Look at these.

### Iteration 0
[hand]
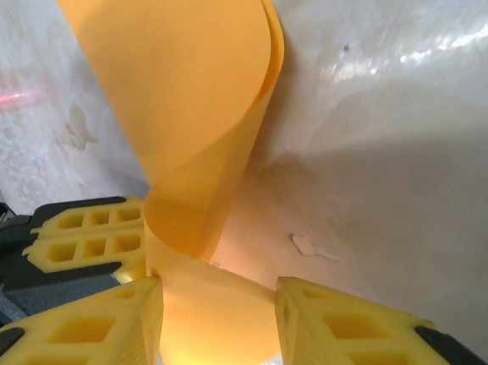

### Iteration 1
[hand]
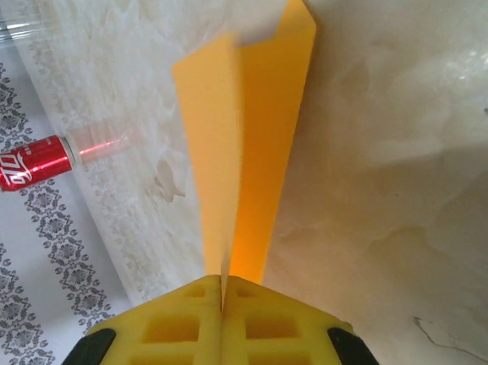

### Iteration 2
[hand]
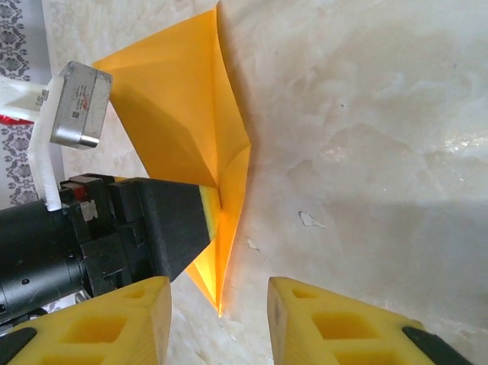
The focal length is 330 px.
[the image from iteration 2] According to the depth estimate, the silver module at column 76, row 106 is 17.5 cm from the camera.
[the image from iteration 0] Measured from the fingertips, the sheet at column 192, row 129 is 5.7 cm away.
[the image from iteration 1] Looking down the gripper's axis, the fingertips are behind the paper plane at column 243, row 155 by 2.9 cm.
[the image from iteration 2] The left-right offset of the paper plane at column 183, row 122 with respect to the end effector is 2.2 cm to the left.
